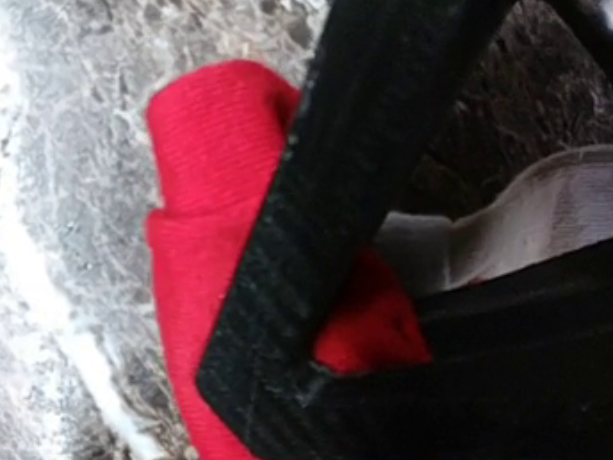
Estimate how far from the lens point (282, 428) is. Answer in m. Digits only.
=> 0.067
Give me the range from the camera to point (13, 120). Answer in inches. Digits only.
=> 3.5
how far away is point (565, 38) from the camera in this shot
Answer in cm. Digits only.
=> 10.1
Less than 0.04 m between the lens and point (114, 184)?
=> nope
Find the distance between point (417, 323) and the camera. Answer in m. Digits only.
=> 0.070
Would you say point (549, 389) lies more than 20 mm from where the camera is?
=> yep
